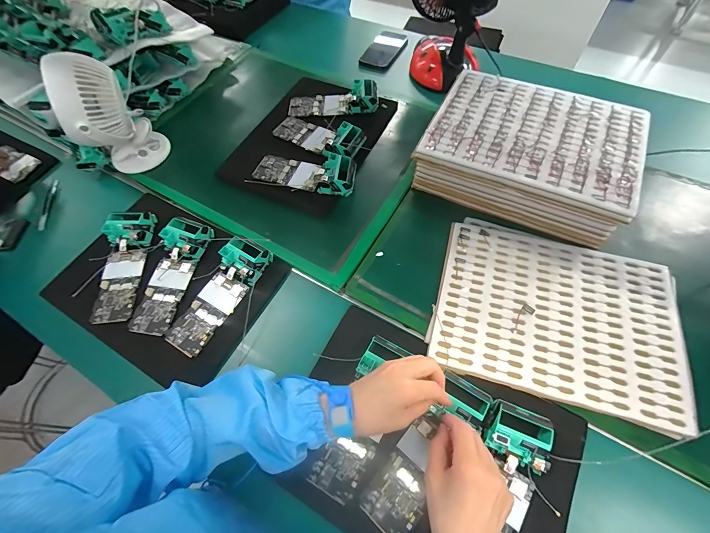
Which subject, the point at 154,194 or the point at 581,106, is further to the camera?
the point at 154,194

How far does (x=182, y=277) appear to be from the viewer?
535 mm

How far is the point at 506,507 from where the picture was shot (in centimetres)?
31.8

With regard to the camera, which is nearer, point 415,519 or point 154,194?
point 415,519

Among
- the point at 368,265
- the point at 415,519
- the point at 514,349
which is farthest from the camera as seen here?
the point at 368,265

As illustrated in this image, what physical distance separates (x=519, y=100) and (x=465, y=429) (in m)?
0.529

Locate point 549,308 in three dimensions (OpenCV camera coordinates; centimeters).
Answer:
(27.8, 6.0, 46.5)

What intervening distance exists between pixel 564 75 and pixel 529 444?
3.783 feet

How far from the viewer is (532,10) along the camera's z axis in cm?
105.2

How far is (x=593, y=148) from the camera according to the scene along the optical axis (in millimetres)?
496

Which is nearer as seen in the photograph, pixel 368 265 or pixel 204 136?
pixel 368 265

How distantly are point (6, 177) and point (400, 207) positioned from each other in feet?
2.502

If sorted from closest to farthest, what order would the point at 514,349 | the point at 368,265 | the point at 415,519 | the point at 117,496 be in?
the point at 117,496 → the point at 415,519 → the point at 514,349 → the point at 368,265

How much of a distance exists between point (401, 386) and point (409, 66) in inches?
30.31

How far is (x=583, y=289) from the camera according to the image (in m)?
0.480

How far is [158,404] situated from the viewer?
351mm

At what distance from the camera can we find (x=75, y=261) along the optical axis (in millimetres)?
557

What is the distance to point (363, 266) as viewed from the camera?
1.759ft

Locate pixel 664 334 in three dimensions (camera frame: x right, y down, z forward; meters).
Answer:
(0.417, 0.091, 0.439)

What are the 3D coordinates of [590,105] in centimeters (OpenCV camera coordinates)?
(39.5, -27.0, 54.6)

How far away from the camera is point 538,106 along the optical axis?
547 mm

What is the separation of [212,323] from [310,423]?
0.817 ft

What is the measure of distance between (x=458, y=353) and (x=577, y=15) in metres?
1.242
